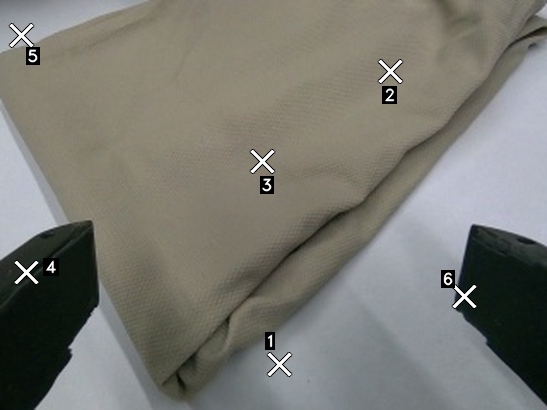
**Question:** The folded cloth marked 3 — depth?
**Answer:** 14.5 centimetres

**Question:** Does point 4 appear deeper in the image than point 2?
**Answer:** no

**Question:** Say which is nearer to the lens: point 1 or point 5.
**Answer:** point 1

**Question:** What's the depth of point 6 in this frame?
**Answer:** 9.0 centimetres

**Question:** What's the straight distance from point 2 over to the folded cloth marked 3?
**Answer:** 7.4 centimetres

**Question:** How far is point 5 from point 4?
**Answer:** 22.5 centimetres

